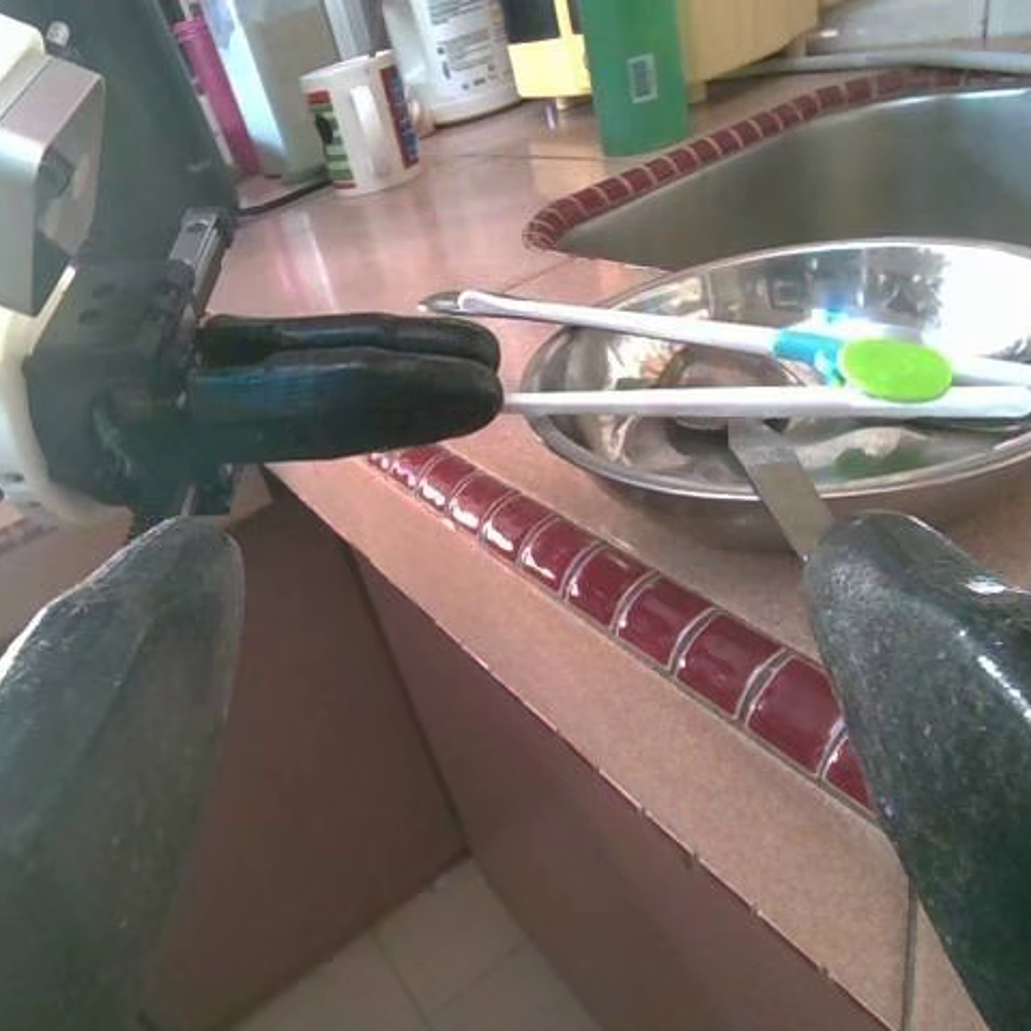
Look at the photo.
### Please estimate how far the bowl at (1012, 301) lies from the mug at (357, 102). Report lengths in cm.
55.0

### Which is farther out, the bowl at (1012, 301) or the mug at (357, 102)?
mug

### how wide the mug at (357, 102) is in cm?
7.0

